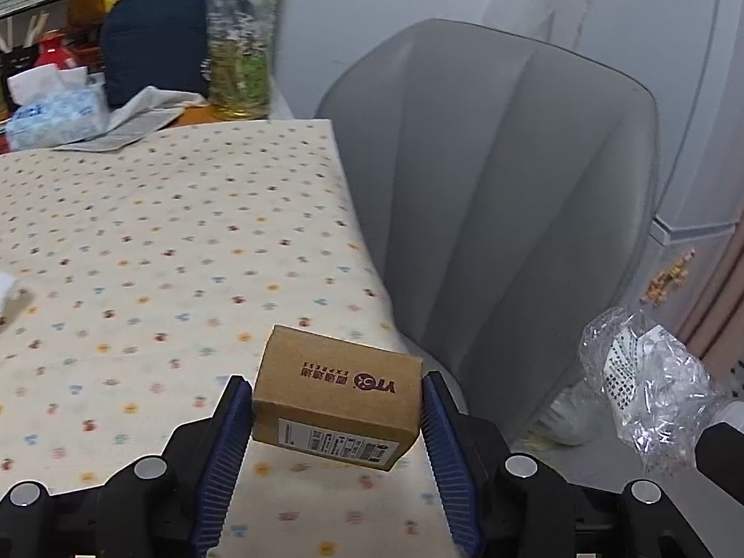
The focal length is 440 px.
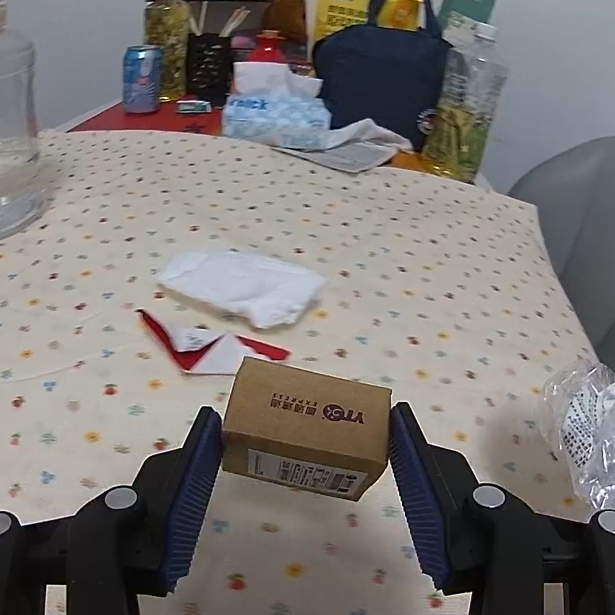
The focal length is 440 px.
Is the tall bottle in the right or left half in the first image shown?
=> Left.
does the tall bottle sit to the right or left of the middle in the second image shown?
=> Right.
